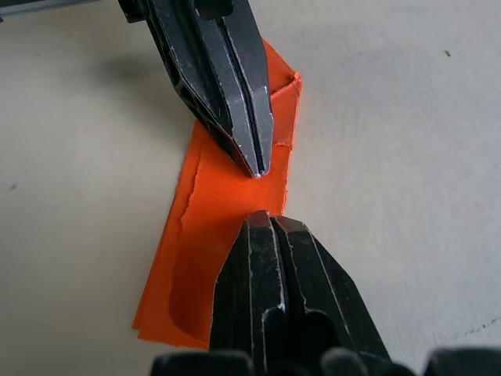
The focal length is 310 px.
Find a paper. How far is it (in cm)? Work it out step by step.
Position in the image: (227, 211)
Edge pixels: (178, 182), (282, 214)
Span in the image = √((282 - 178)² + (214 - 182)²) = 109 px
True span ≈ 4.1 cm
Depth = focal length × true span / span in the image = 310 × 4.1 / 109 = 11.7 cm
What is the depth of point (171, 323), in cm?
9.3
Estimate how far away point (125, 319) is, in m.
0.094
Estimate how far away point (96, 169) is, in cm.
11.7
